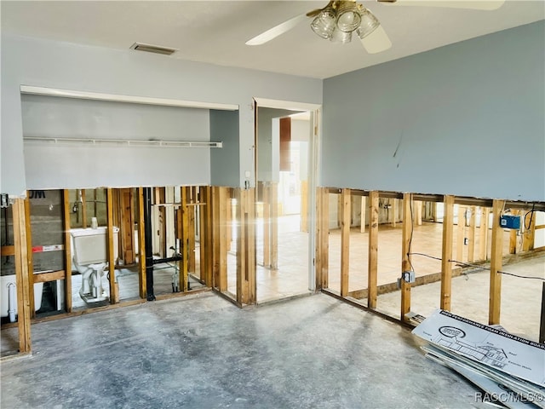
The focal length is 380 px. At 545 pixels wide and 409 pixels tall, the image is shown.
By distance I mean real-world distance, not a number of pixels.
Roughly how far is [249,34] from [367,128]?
1.69 meters

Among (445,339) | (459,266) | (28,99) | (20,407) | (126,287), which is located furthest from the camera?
(459,266)

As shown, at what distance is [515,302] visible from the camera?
15.6ft

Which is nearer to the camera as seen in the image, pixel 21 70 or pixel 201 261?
pixel 21 70

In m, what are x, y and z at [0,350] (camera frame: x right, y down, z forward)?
(-2.26, 1.21, 3.16)

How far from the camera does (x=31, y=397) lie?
2.55m

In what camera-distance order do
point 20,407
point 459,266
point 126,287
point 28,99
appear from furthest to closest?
point 459,266 → point 126,287 → point 28,99 → point 20,407

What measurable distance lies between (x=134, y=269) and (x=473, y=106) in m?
4.83

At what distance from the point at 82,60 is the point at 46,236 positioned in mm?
1855

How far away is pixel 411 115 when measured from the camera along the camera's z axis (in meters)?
3.61

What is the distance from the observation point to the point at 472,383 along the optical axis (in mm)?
2715

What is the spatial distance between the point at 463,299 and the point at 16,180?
5.11 m

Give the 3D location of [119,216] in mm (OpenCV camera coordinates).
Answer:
(-2308, 186, 5738)

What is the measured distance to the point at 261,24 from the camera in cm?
278

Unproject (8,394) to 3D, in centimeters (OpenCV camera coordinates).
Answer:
(-179, 129, 257)

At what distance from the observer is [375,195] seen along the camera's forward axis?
3998 millimetres

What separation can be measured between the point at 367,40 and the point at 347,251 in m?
2.64

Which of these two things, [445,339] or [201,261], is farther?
[201,261]

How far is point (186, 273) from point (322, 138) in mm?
2373

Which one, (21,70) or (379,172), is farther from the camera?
(379,172)

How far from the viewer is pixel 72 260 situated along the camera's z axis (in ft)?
14.9

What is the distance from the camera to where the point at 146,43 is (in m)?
3.23

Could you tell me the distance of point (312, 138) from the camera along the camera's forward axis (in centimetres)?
467
